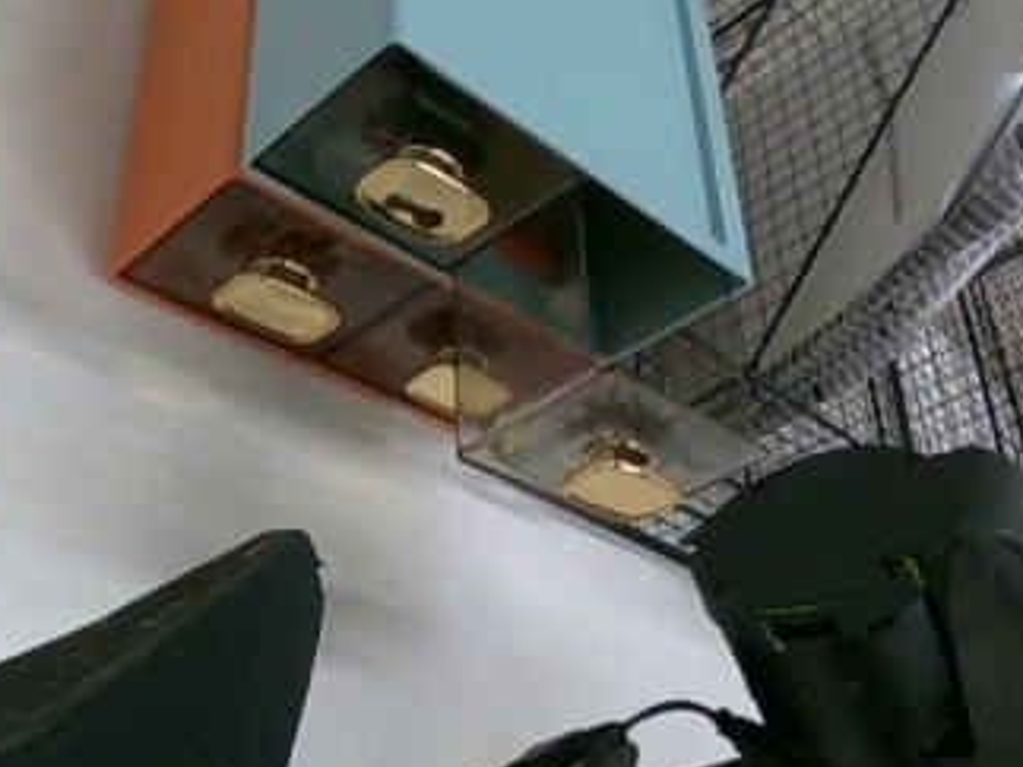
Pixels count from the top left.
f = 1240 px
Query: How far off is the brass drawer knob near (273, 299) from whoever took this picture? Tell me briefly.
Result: Somewhere near 39.8 cm.
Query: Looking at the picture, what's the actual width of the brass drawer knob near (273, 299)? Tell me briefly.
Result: Probably around 3.7 cm.
